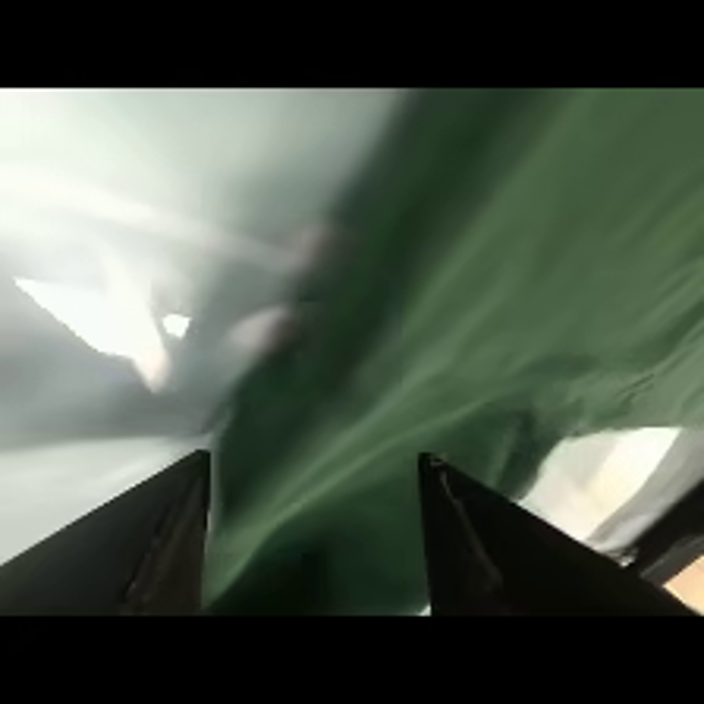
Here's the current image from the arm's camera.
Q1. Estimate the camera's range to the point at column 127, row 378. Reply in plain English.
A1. I'd say 153 mm.

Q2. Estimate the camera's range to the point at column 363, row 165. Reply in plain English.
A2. I'd say 149 mm.

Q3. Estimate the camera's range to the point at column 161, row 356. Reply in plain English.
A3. I'd say 154 mm.

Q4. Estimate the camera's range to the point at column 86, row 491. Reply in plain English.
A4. I'd say 171 mm.

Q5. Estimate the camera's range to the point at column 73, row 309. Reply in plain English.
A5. I'd say 134 mm.

